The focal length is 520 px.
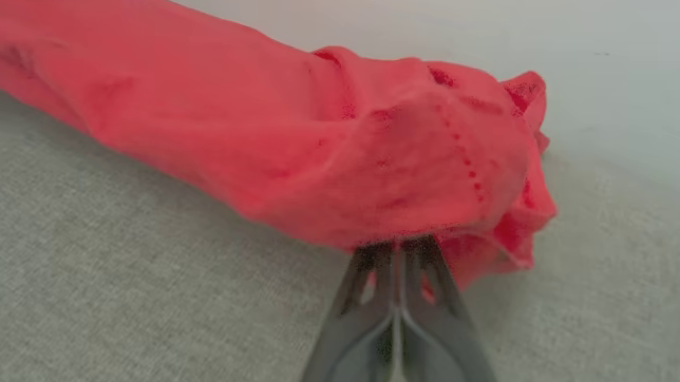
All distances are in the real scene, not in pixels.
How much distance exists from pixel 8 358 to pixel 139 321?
3.6 centimetres

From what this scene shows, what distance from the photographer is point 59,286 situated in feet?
0.57

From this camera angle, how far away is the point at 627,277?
20.0cm

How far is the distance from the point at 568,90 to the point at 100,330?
35.2 centimetres

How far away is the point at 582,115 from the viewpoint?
38.9 cm

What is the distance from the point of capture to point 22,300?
6.66 inches

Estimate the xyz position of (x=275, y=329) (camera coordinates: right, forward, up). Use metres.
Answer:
(-0.021, 0.169, -0.045)

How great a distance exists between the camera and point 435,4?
393 mm

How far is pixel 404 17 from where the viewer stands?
412mm

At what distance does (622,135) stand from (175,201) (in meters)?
0.34

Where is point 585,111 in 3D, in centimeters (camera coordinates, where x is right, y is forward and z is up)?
(19.0, 38.6, 6.2)

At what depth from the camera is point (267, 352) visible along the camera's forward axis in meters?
0.16

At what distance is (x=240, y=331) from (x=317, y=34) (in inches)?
13.55

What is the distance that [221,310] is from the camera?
17.2 centimetres

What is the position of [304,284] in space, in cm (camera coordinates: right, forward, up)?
(-1.2, 18.2, -3.3)

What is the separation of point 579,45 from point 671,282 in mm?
215

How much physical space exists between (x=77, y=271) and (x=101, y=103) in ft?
0.18

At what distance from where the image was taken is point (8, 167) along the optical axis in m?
0.21
